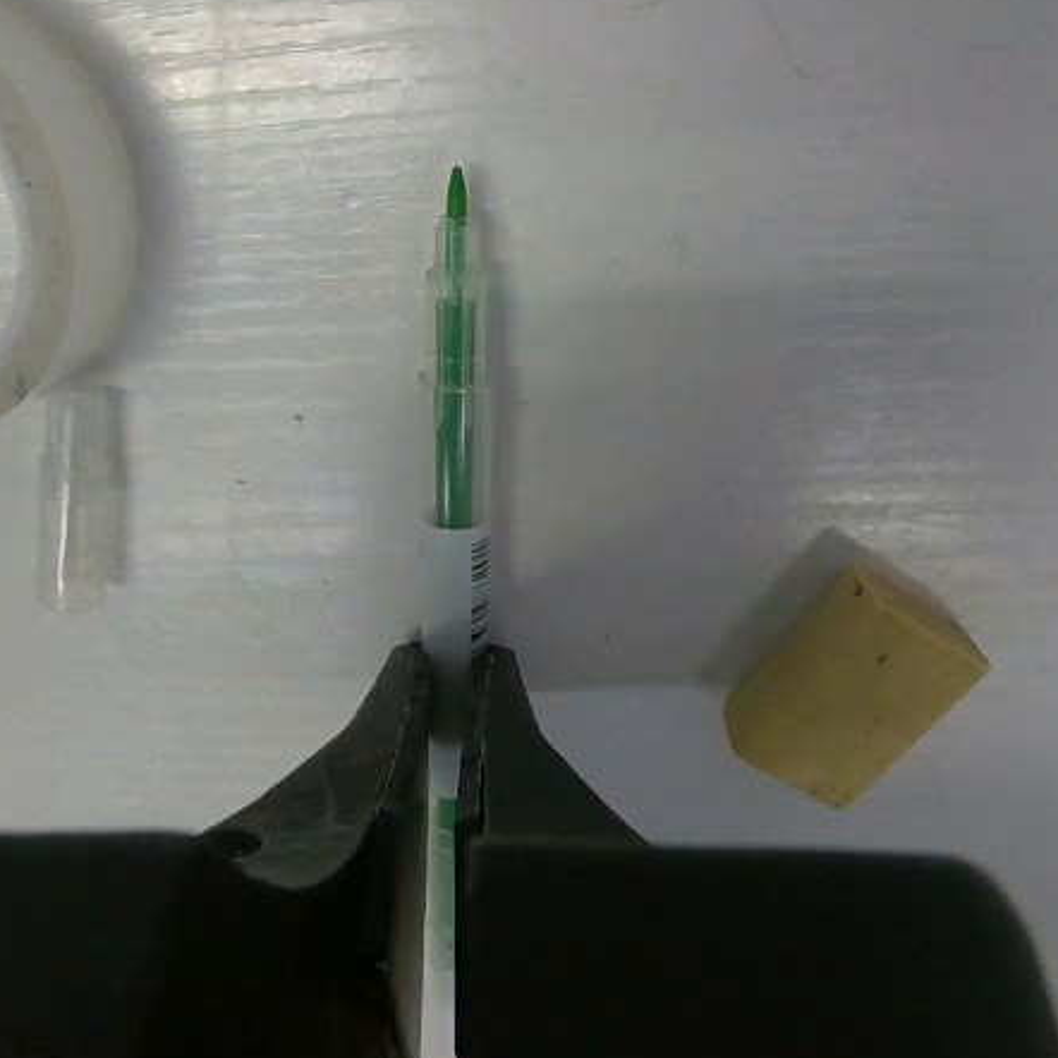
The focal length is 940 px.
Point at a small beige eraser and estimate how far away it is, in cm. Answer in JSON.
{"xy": [879, 664], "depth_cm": 13.3}
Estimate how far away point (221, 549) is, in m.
0.142
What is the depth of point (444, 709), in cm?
11.5
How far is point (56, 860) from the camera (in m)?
0.034
